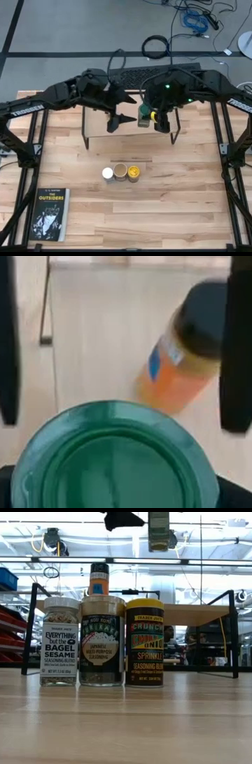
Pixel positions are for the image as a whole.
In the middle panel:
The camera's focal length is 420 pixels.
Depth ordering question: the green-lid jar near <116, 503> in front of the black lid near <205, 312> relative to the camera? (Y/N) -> Y
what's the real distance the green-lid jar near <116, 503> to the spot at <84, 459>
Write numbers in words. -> one centimetre
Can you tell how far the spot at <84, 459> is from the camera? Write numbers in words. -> nine centimetres
